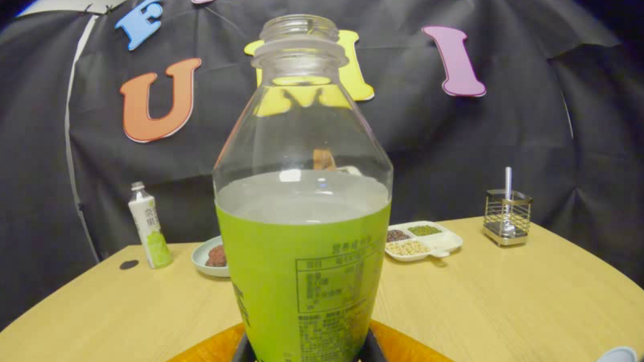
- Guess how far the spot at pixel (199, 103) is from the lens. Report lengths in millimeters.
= 672
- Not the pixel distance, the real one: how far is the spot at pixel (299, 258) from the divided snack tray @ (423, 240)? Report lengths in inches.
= 17.1
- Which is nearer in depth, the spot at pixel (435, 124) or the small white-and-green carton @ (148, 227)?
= small white-and-green carton @ (148, 227)
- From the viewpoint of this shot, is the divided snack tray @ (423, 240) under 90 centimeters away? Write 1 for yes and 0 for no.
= 1
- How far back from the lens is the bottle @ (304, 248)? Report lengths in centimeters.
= 7.4
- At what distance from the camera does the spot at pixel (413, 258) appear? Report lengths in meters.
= 0.399
